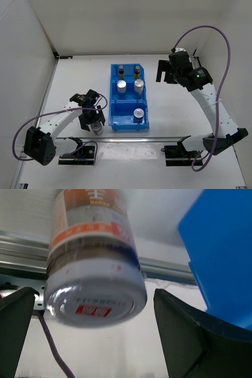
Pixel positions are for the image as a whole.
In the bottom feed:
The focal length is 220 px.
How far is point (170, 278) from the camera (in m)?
0.28
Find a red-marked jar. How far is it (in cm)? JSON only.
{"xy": [93, 271], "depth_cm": 11.0}
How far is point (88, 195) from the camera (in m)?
0.15
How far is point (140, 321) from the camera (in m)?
0.36
